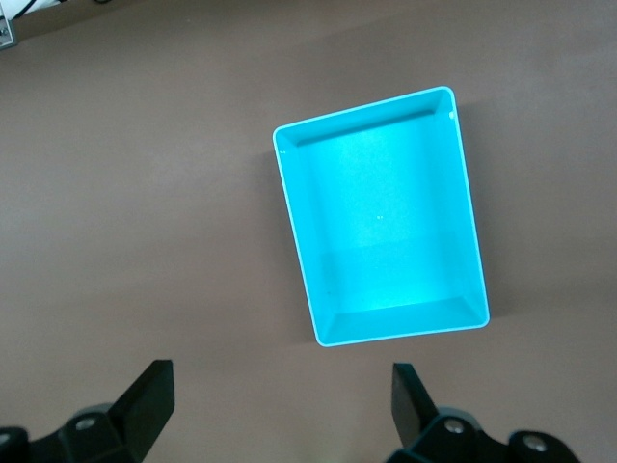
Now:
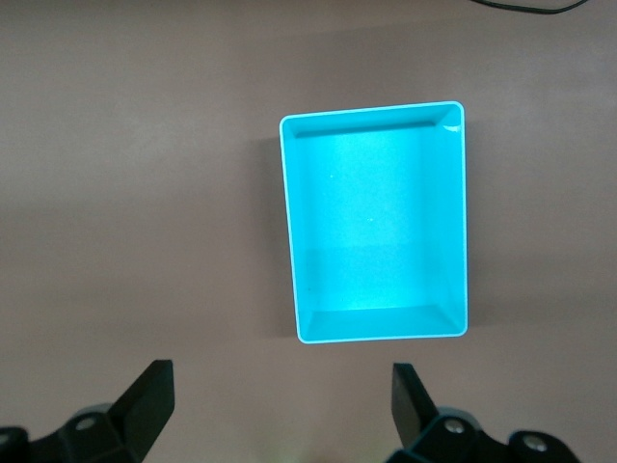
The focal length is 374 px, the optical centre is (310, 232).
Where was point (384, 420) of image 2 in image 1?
hidden
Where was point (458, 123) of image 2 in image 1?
[451, 108]
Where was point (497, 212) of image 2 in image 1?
[515, 193]
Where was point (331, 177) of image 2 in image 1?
[336, 179]
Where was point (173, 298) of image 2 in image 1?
[203, 313]
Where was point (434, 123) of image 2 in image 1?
[433, 111]
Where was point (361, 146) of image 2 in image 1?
[362, 145]
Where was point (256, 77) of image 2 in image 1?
[253, 94]
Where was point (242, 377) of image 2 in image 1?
[276, 384]
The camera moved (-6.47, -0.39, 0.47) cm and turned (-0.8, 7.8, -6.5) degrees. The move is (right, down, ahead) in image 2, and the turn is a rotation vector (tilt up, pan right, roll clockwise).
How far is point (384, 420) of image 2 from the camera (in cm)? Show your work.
Match in image 1: hidden, so can't triangulate
Depth by eye ≈ 67.0 cm
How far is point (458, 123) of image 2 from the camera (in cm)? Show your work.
Match in image 1: (451, 108)
Lens distortion: small
With the camera's turn undone = (451, 108) rotated by (0.8, -7.8, 6.5) degrees = (409, 121)
Shift in x = 409 - 458 = -49 px
Pixels from centre = 409 - 310 = 99 px
Depth = (focal length * move right - pixels from centre * move ahead) / shift = (374 * (-6.47) - 99 * 0.47) / (-49) = (-2419.78 - 46.53) / (-49) = -2466.31 / (-49) = 50.3 cm
